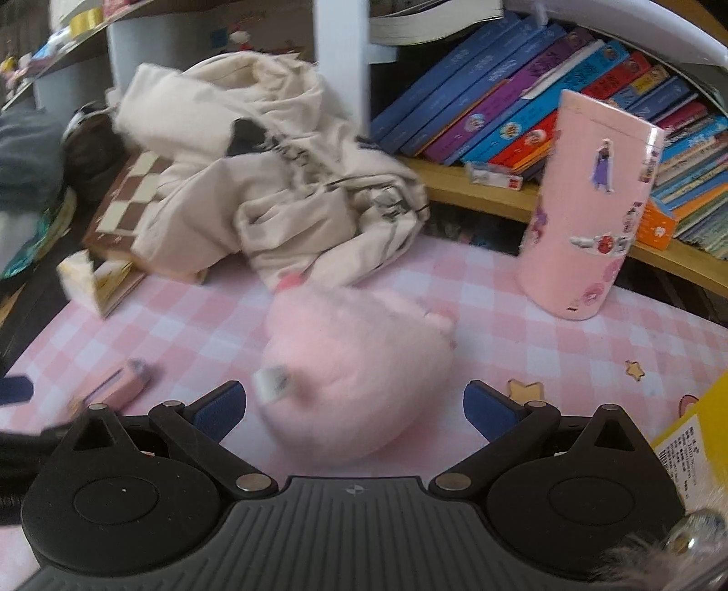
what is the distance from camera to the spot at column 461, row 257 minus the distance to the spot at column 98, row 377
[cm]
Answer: 10.9 centimeters behind.
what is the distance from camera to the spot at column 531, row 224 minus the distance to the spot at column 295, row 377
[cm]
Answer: 12.2 centimeters behind.
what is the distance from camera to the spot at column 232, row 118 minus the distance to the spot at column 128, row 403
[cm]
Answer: 3.1 centimeters behind.
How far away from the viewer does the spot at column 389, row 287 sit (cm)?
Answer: 25.6 centimeters or so.
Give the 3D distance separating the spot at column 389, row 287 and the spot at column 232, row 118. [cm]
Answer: roughly 17.3 centimeters
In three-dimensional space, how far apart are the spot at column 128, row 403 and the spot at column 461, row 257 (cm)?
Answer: About 28.1 centimeters.
